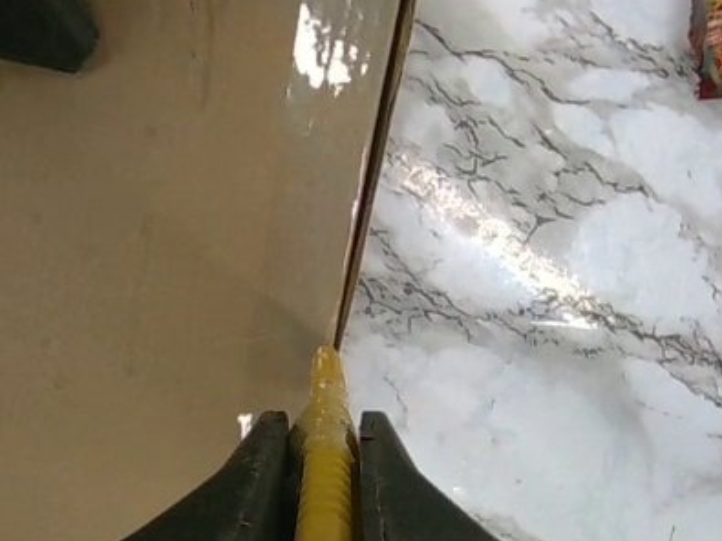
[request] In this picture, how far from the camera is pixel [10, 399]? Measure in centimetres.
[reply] Close to 20.4 centimetres.
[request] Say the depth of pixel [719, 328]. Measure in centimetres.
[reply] Looks like 28.6 centimetres.
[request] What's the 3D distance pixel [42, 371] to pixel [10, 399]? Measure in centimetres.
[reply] Close to 1.3 centimetres.
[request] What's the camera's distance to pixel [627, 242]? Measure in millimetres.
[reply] Estimated at 276 millimetres.
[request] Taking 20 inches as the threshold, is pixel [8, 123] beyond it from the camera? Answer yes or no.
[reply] No
